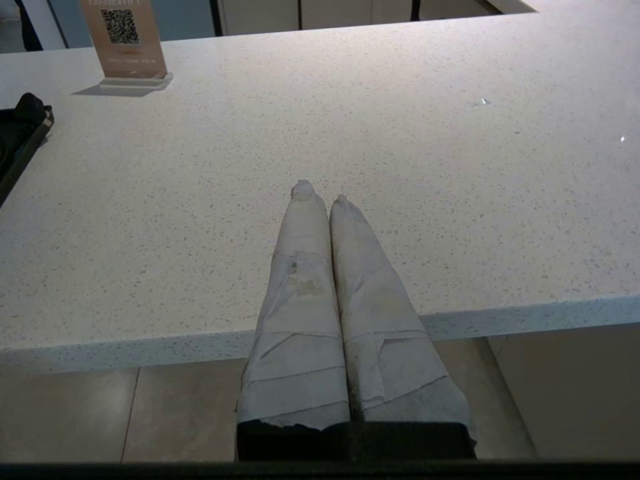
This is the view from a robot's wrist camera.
> Find the depth of the surface at x=127, y=403. Measure in millimeters.
approximately 1138 millimetres
> is the surface at x=352, y=69 behind the surface at x=503, y=321 depth-wise
Answer yes or no.
yes
> From this vantage point, how far off is the surface at x=474, y=63? Measure in millimeters.
approximately 622 millimetres
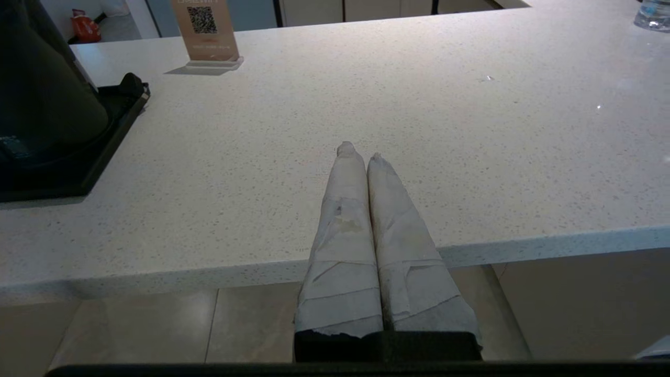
> Find the depth of the surface at x=258, y=148. Measure in millimeters.
approximately 428 millimetres
> is the surface at x=202, y=127 behind the surface at x=624, y=272 depth-wise
Answer yes or no.
no
> From this vantage point, how far off is the surface at x=455, y=253? Measure in millimeters.
approximately 322 millimetres
